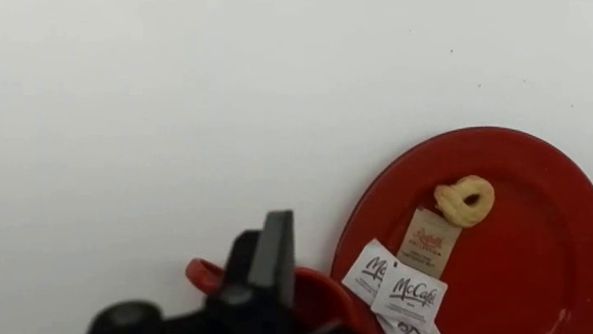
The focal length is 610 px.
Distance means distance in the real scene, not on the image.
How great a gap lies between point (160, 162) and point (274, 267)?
31.9cm

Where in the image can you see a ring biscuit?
[467, 201]

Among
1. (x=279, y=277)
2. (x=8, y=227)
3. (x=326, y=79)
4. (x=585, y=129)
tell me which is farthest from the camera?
(x=585, y=129)

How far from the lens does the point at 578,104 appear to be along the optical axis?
50.4 centimetres

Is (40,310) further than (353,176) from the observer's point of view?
No

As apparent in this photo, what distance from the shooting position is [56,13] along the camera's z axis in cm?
41.5

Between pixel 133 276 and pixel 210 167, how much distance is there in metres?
0.091

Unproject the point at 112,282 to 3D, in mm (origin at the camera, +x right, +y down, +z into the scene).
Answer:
(-125, 79, 428)

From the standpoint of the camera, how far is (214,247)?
0.442m

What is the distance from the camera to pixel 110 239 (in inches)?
16.79

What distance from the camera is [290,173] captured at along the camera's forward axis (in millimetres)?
453

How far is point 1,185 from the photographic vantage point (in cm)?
41.1

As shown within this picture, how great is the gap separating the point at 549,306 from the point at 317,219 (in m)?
0.214

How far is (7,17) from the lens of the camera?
1.340 feet

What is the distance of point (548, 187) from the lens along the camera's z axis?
19.09 inches

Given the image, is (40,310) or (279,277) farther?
(40,310)

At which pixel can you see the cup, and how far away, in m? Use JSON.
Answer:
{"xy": [330, 297], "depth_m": 0.392}

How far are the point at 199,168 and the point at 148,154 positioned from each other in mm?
36

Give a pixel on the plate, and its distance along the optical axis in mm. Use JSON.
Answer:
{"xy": [509, 268], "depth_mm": 489}

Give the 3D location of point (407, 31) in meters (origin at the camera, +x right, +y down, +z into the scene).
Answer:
(0.087, -0.105, 0.468)
